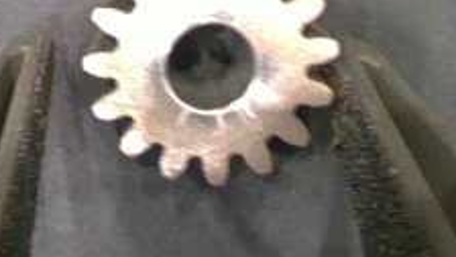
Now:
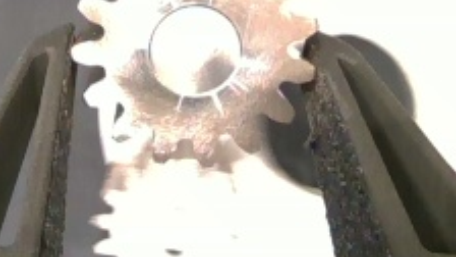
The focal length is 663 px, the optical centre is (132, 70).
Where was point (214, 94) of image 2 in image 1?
moved
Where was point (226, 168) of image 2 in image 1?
moved
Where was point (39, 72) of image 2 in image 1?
on the gripper
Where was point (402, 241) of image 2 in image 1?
on the gripper
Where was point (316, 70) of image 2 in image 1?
on the gripper
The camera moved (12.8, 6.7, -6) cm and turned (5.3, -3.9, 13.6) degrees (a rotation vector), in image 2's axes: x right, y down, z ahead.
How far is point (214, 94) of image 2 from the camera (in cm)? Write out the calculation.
In image 1: it moved, so can't triangulate
Depth ≈ 11.4 cm
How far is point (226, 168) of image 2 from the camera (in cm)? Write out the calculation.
In image 1: it moved, so can't triangulate
Depth ≈ 11.5 cm
